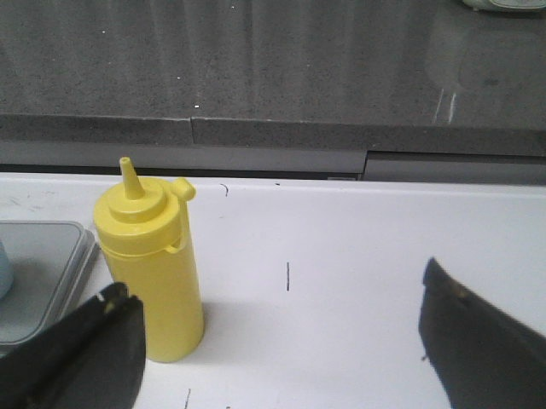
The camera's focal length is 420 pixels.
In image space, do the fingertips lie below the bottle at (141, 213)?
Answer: yes
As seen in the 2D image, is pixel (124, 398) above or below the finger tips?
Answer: below
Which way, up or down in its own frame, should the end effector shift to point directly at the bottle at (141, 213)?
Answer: down
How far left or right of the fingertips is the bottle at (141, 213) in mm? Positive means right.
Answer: -87
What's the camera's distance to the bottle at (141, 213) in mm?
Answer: 270
